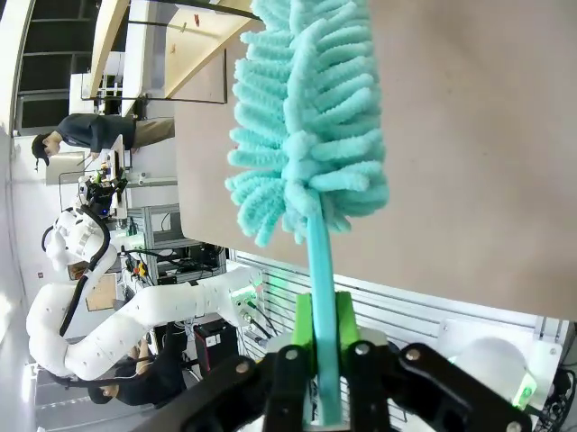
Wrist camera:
1. distance camera pixel (79,343)
(in cm) Roughly is fine. Spell it out.
seventy-three centimetres
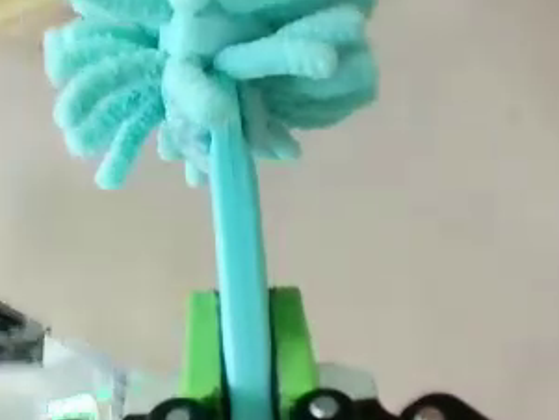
2. distance camera pixel (162,359)
(in cm) Roughly is fine. Spell it out.
seventy centimetres
